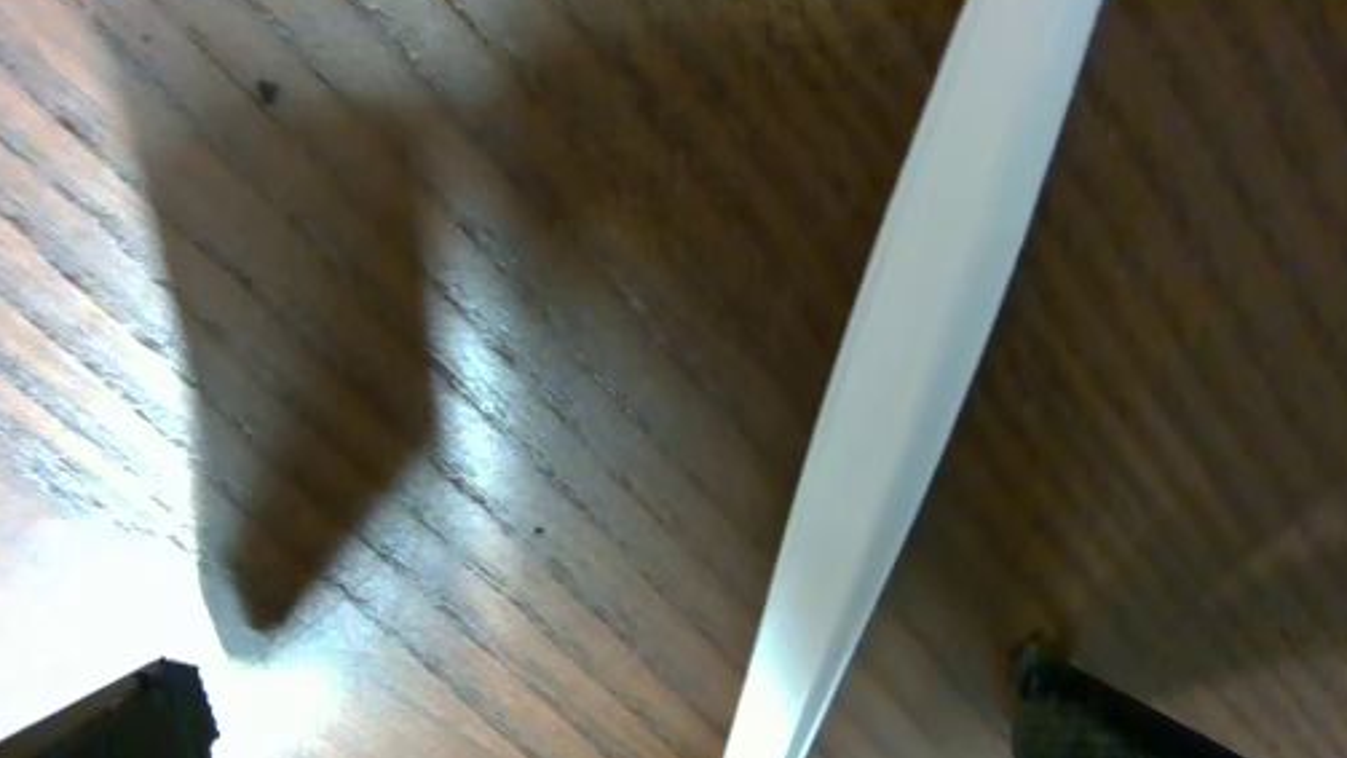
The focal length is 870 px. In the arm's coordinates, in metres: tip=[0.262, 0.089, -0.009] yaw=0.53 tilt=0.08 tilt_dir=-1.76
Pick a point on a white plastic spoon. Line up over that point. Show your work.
White plastic spoon: at (960, 210)
Going straight down, the gripper lands at: (597, 673)
Gap right in the picture ≈ 0.029 m
Gap up in the picture ≈ 0.055 m
Picture right, in the arm's axes = (cos(yaw), sin(yaw)) = (cos(0.53), sin(0.53)) = (0.863, 0.506)
Picture up, in the arm's axes = (-sin(yaw), cos(yaw)) = (-0.506, 0.863)
Move = gap right × picture right + gap up × picture up = 0.029 × (0.863, 0.506) + 0.055 × (-0.506, 0.863) = (-0.003, 0.062) m
Target = tip + move = (0.262, 0.089) + (-0.003, 0.062) = (0.259, 0.151) m
Length of the move = √((-0.003)² + 0.062²) = 0.062 m
Lined up to begin with (within 0.02 m)? 0.062 ≥ 0.02, so no
